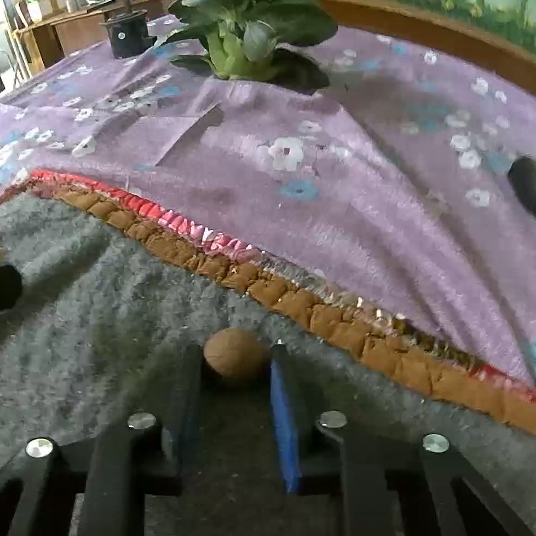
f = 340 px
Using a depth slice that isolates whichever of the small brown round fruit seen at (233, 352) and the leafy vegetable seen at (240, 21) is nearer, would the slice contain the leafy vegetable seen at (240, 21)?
no
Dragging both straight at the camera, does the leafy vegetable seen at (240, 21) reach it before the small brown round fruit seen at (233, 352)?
no
